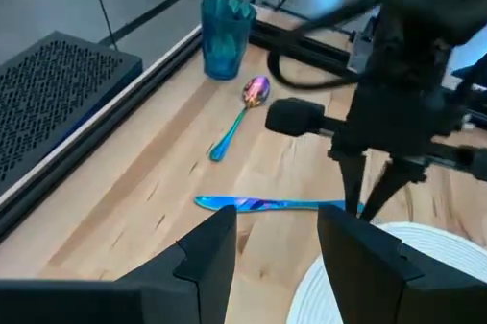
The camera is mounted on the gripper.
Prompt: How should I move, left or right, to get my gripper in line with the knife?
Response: Left.

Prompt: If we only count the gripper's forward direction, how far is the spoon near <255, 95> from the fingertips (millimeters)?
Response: About 424 mm.

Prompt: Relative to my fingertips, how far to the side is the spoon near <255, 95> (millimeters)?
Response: Left: 7 mm.

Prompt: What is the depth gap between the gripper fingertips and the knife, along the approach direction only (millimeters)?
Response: About 258 mm.

